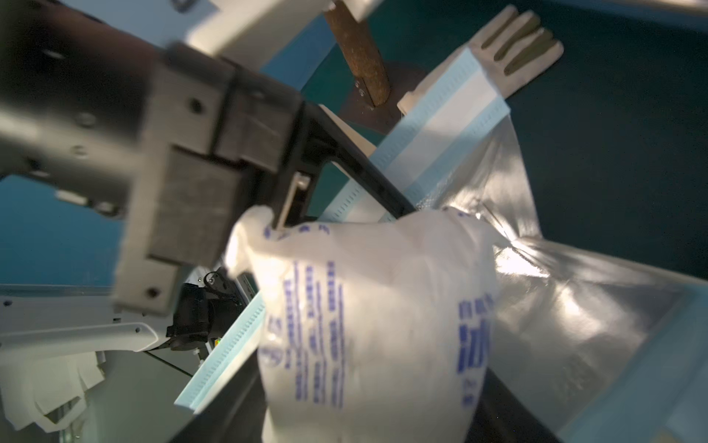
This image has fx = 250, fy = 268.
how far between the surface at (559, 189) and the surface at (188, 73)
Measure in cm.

43.0

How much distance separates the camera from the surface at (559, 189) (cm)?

34.4

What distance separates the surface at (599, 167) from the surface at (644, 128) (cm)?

7.1

